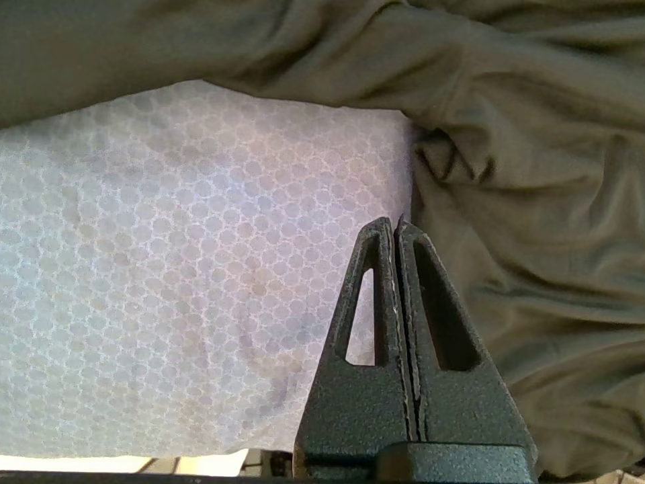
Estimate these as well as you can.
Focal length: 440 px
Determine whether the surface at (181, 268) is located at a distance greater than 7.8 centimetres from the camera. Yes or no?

Yes.

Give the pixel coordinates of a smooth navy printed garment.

This photo doesn't show any smooth navy printed garment.

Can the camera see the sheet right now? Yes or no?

Yes.

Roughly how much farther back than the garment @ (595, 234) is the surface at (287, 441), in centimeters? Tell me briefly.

4.1 centimetres farther.

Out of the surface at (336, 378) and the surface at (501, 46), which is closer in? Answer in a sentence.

I'd say the surface at (336, 378).

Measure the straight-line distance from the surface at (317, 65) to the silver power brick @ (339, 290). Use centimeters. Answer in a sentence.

I don't see any silver power brick in this image.

